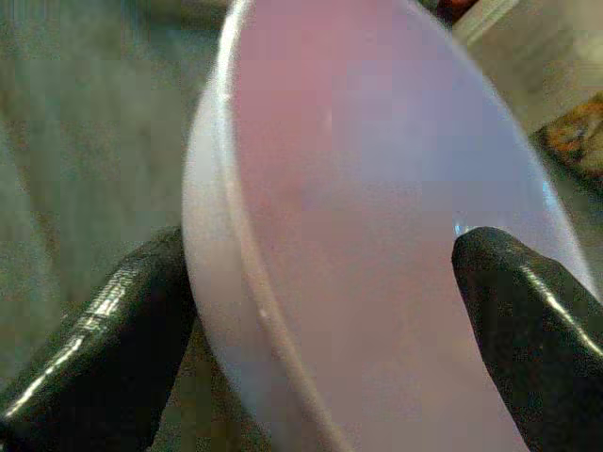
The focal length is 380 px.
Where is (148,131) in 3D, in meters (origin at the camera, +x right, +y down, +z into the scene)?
(-0.050, -0.030, 0.123)

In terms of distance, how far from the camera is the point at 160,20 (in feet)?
0.469

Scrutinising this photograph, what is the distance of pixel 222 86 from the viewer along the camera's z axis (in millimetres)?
63

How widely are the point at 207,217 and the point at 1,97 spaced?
8.8cm

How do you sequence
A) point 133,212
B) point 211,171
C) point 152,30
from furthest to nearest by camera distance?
point 152,30, point 133,212, point 211,171

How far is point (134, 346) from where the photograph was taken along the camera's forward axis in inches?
2.50

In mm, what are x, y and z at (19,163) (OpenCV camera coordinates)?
(-76, -16, 101)

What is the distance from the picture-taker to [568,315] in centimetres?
6.1

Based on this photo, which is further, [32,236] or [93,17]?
[93,17]

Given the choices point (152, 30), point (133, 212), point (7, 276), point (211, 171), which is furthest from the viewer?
point (152, 30)

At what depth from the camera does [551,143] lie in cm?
28.4

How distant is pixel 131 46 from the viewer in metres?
0.133

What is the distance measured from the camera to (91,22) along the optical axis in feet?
0.424

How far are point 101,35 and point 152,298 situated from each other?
10.7 cm

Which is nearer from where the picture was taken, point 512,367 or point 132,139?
point 512,367

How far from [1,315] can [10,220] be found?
0.024m

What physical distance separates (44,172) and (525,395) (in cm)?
12.5

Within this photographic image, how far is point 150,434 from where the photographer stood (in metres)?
0.073

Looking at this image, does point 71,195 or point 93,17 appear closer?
point 71,195

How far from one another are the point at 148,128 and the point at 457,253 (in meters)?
0.101

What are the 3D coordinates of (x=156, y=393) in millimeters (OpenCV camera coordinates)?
(-27, 32, 72)

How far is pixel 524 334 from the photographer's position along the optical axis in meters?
0.069

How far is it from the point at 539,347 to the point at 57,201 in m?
0.116
